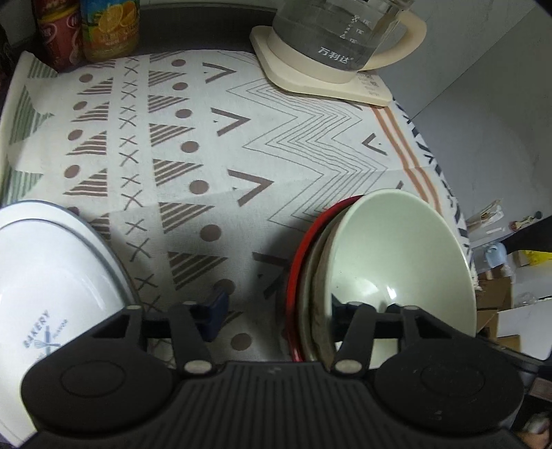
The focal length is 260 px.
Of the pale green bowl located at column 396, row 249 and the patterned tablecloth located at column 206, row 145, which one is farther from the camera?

The patterned tablecloth is deeper.

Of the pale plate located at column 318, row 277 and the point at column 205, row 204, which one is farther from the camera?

The point at column 205, row 204 is deeper.

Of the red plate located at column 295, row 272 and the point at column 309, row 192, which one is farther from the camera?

The point at column 309, row 192 is deeper.

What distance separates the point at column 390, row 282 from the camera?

20.2 cm, roughly.

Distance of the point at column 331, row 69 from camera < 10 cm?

no

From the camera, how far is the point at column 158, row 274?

That's 18.9 cm.

